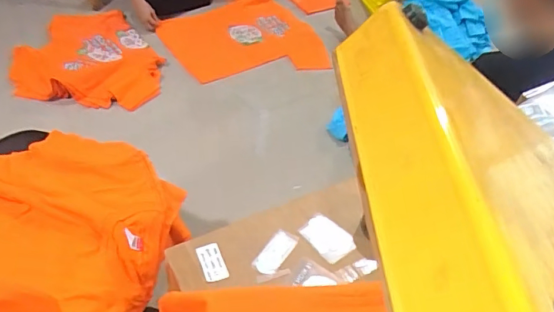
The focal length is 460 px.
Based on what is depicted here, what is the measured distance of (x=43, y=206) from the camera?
839 mm

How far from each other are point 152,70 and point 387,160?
155.8 cm

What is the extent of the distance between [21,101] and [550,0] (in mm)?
1659

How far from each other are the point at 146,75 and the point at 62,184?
0.86 m

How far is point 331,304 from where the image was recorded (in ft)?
1.30

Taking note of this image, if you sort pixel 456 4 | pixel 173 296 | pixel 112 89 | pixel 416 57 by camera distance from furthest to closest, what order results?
pixel 456 4 > pixel 112 89 > pixel 173 296 > pixel 416 57

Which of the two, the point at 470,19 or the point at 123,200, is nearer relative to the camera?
the point at 123,200

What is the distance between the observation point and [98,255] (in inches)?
32.19

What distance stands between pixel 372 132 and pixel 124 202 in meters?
0.73

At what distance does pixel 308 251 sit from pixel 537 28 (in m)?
0.91

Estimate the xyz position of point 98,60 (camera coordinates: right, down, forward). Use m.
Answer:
(-0.657, -0.352, 1.685)

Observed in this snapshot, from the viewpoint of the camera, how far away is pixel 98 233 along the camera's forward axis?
83.4 centimetres

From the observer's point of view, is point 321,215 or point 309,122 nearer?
point 321,215

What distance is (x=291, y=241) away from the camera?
723mm

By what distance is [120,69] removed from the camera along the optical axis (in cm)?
164.0

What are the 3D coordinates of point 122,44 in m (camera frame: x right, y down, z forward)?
(-0.601, -0.434, 1.782)

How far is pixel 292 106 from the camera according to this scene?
190.2 cm

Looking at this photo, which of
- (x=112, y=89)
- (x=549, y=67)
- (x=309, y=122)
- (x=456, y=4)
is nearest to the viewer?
(x=549, y=67)

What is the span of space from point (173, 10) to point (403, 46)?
84.47 inches

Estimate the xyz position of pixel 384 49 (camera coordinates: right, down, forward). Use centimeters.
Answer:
(4.3, -4.3, 18.4)

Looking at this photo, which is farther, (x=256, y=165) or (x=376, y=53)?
(x=256, y=165)

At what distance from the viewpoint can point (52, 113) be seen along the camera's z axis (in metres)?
1.64

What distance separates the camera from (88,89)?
5.147 feet
